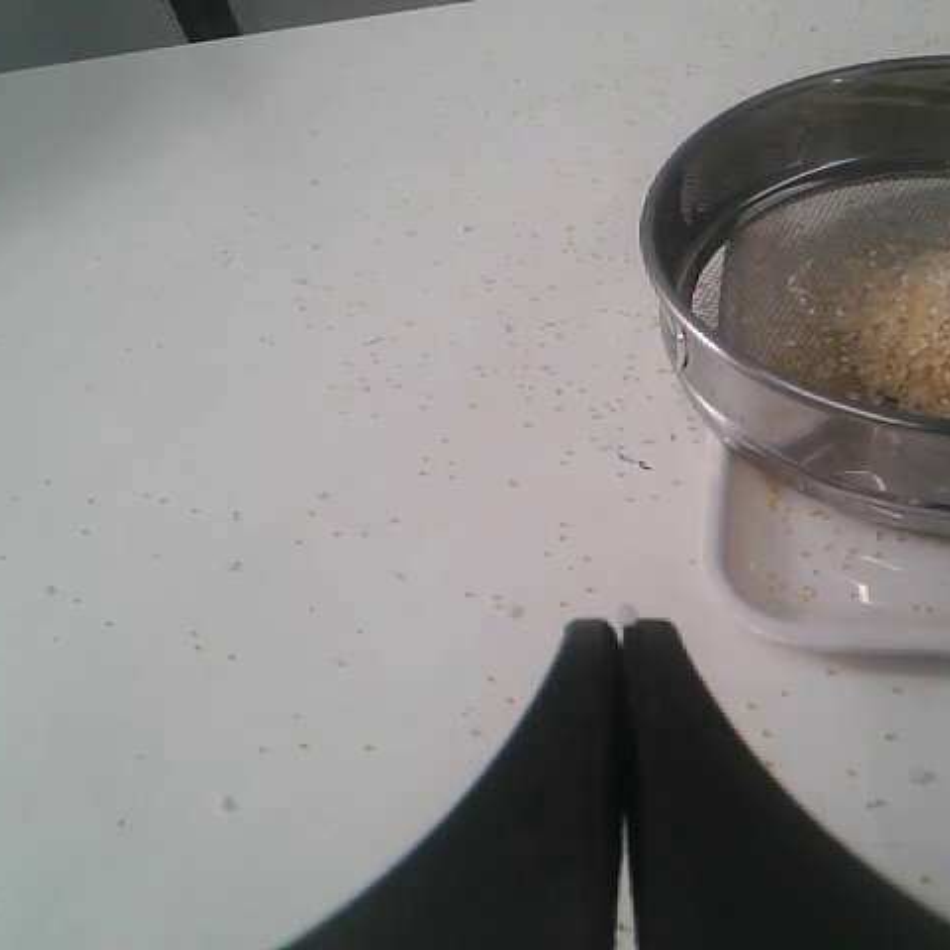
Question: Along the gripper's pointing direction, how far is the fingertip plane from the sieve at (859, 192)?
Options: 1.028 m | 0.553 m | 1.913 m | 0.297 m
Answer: 0.297 m

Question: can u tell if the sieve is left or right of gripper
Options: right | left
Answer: right

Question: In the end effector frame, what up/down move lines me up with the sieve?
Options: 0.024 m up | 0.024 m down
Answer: 0.024 m up

